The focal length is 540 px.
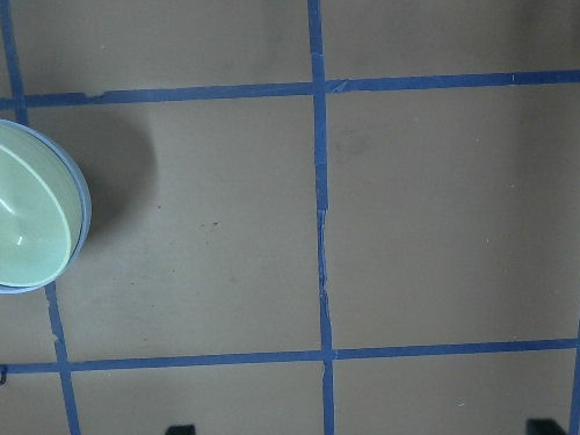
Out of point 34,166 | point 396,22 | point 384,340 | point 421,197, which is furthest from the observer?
point 384,340

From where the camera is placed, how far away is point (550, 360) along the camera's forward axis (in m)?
0.492

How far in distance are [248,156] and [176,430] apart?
0.338m

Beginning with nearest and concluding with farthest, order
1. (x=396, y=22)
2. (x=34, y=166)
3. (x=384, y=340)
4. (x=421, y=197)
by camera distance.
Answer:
(x=34, y=166) < (x=396, y=22) < (x=421, y=197) < (x=384, y=340)

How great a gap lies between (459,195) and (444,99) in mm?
82

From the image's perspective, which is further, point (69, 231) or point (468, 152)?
point (468, 152)

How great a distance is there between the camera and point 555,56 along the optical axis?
1.425 feet

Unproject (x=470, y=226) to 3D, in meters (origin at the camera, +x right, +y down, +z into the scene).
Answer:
(0.158, 0.008, 0.465)

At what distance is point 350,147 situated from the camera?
0.456 meters

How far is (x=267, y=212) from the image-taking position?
1.546 feet

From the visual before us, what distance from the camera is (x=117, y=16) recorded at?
0.442 m

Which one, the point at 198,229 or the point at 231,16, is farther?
the point at 198,229

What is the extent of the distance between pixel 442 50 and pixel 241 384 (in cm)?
34.6

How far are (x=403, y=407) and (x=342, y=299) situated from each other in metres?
0.126

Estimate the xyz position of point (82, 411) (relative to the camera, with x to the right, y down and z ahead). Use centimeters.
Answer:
(-19.8, 18.6, 51.9)

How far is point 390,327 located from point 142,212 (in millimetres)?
245

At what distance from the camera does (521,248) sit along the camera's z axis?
469 millimetres

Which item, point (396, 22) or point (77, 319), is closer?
point (396, 22)

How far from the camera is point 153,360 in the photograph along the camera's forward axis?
50.5 cm

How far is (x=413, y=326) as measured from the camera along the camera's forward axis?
0.489m

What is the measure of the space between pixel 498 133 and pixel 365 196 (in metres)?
0.122

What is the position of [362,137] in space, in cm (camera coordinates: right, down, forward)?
(6.1, -6.7, 45.4)

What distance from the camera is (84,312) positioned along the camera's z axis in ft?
1.632
